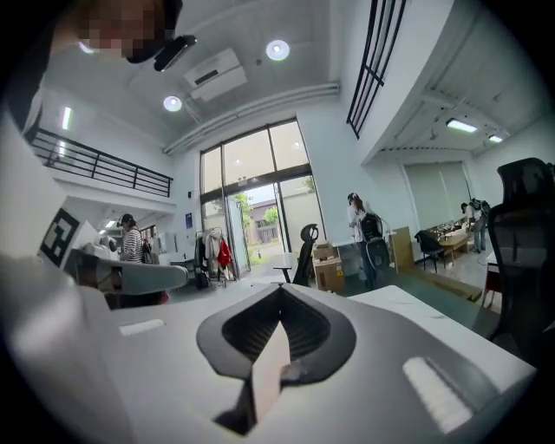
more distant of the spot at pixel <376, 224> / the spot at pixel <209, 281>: the spot at pixel <209, 281>
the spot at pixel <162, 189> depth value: 3.31 m
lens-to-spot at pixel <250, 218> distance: 3.71 m
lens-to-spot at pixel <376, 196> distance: 2.42 m
